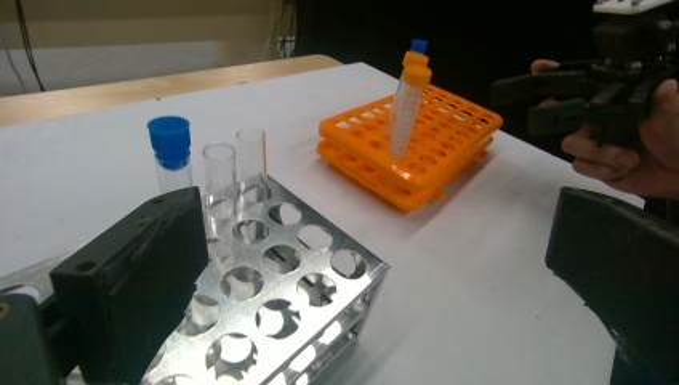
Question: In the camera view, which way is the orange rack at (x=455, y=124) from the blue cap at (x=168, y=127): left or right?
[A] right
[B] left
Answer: A

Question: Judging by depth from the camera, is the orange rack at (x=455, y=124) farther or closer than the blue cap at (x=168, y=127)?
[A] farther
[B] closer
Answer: A

